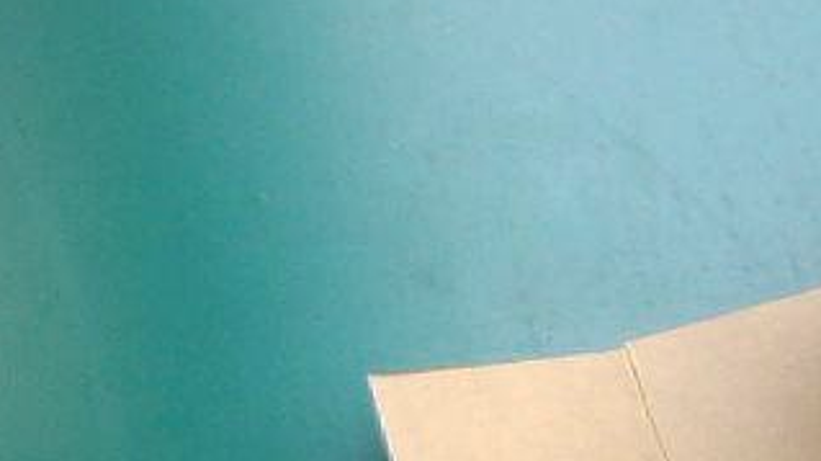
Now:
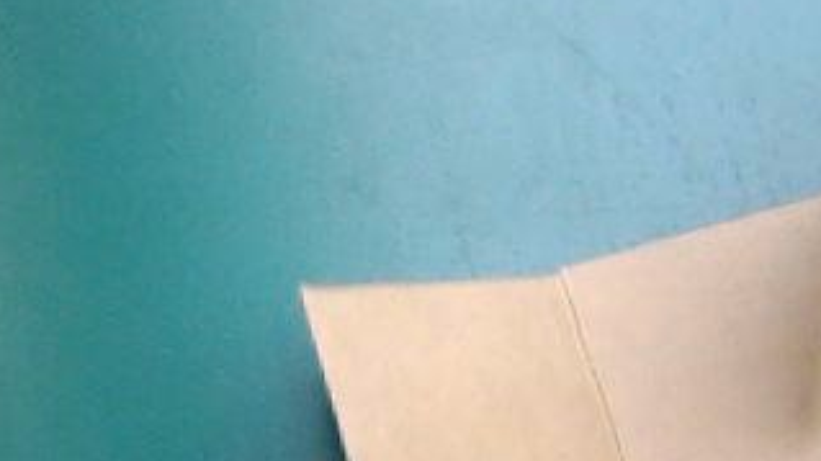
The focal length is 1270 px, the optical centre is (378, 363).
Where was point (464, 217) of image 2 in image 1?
[531, 309]
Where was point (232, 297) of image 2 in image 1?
[314, 384]
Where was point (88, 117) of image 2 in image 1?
[183, 218]
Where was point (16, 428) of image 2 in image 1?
out of view
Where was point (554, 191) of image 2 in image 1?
[617, 285]
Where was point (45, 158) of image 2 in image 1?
[143, 256]
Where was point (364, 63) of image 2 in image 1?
[437, 166]
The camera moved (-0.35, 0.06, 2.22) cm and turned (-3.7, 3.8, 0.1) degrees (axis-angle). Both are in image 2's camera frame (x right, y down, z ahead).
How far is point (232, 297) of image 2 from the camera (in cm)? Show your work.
Same point in image 1: (314, 384)
Lens distortion: small
Corrected for the turn = (314, 384) rotated by (3.7, -3.8, -0.1) degrees = (229, 302)
Shift in y = 302 - 297 = 5 px, too small to triangulate
Depth by eye: about 35.4 cm
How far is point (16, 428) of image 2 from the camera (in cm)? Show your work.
Same point in image 1: out of view, so can't triangulate
Depth by eye: about 34.4 cm
